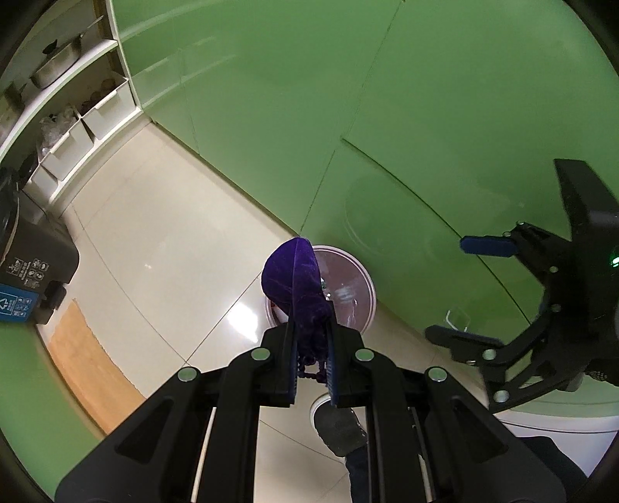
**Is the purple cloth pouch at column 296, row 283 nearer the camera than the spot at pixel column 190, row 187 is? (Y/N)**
Y

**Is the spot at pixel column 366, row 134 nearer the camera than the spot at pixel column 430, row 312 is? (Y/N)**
Y

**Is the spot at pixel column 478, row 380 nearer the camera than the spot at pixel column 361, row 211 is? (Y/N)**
N

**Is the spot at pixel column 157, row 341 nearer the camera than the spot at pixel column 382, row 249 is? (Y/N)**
N

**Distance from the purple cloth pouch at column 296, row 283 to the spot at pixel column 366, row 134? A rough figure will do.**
Straight line: 21 cm.

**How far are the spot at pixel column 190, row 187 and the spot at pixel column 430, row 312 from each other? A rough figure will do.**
It comes to 74 cm.

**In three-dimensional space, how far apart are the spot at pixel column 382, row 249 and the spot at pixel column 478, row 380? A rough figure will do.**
The distance is about 69 cm.

